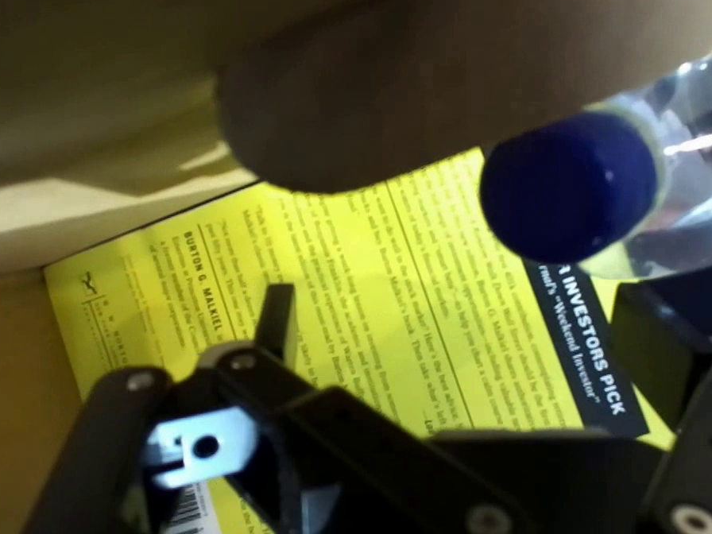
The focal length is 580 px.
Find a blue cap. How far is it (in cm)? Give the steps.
Position in the image: (568, 189)
Edge pixels: (486, 221), (653, 160)
Span in the image = sqrt((653 - 486)^2 + (221 - 160)^2) = 178 px
Physical span: about 3.2 cm
Depth = focal length * physical span / span in the image = 580 * 3.2 / 178 = 10.4 cm
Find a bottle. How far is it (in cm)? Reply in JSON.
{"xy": [639, 191], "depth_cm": 10.3}
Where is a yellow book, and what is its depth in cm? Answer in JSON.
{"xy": [455, 332], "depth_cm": 20.7}
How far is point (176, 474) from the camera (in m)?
0.112
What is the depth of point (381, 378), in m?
0.211
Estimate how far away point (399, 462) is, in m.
0.082
